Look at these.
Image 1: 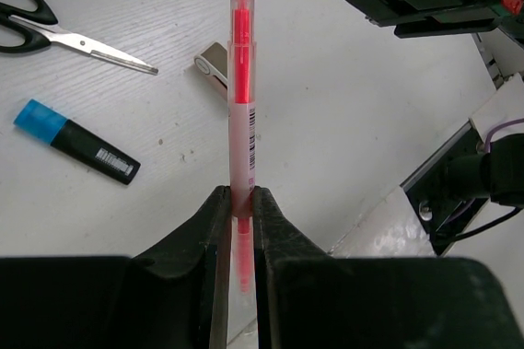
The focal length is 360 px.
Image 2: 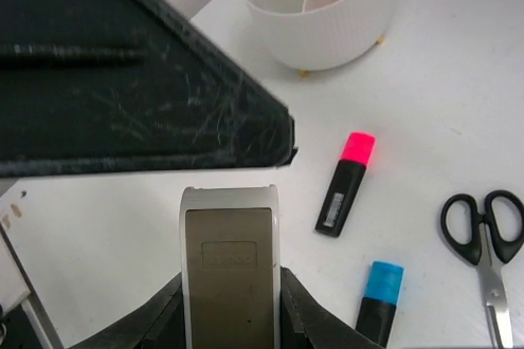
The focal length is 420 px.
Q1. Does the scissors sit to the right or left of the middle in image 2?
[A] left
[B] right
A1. B

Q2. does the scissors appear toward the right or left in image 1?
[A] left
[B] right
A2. A

